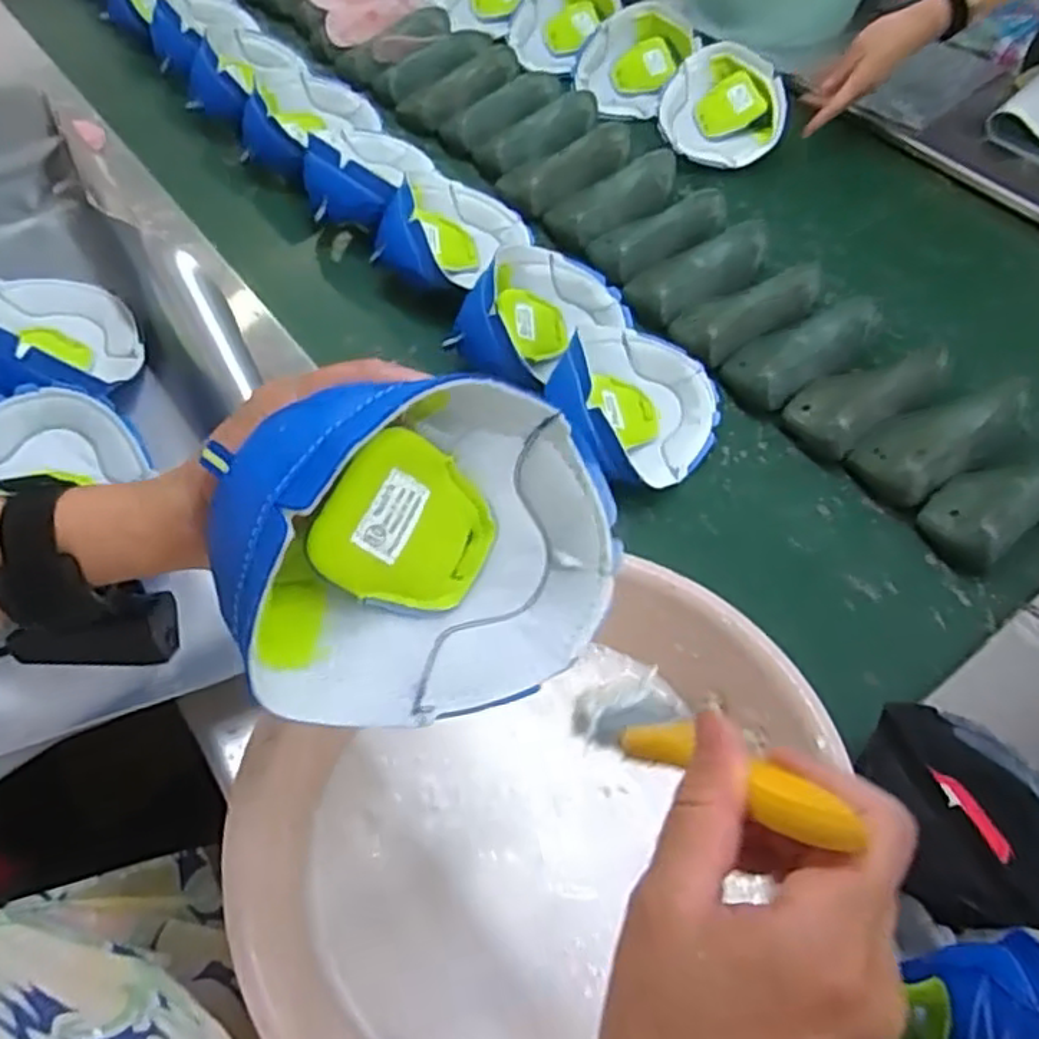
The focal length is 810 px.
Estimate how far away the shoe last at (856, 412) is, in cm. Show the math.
Edge pixels: (800, 446), (943, 348)
Real size ≈ 16.1 cm
Apparent size = sqrt((943 - 800)^2 + (446 - 348)^2) = 173 px
Depth = focal length * real size / apparent size = 810 * 16.1 / 173 = 75.4 cm
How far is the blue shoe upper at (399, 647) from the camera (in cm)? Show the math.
Edge pixels: (209, 550), (619, 550)
Real size ≈ 18.1 cm
Apparent size = 619 - 209 = 410 px
Depth = focal length * real size / apparent size = 810 * 18.1 / 410 = 35.8 cm
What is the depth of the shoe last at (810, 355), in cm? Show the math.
Edge pixels: (733, 395), (876, 305)
Real size ≈ 16.6 cm
Apparent size = sqrt((876 - 733)^2 + (395 - 305)^2) = 169 px
Depth = focal length * real size / apparent size = 810 * 16.6 / 169 = 79.6 cm
